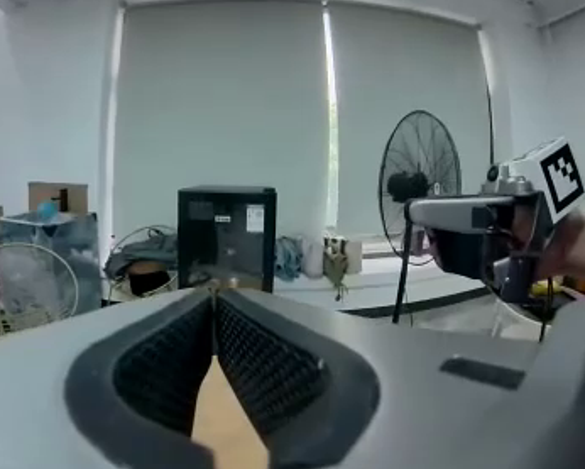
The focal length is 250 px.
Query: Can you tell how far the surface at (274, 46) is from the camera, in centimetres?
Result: The camera is 169.8 cm from the surface at (274, 46).
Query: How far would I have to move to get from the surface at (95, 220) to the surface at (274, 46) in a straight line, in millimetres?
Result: It's about 1972 mm.
